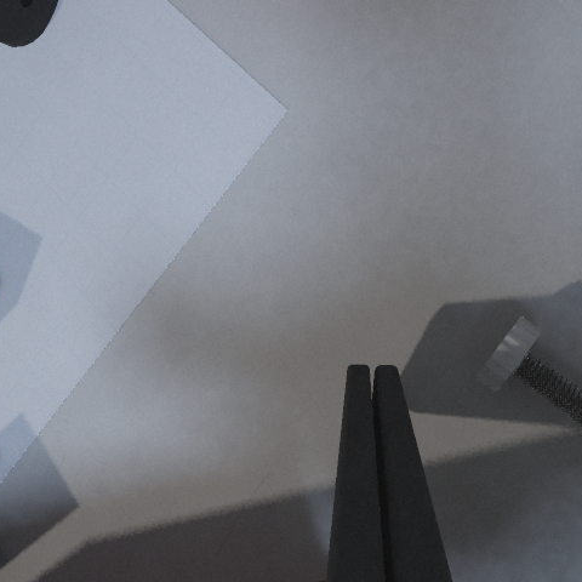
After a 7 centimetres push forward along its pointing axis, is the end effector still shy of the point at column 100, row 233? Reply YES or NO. NO.
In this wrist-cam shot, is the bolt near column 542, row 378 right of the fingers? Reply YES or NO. YES.
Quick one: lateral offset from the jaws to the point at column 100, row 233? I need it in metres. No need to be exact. 0.06 metres left.
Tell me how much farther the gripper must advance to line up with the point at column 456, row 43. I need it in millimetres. 39 millimetres.
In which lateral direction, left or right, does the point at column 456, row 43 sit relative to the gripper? Right.
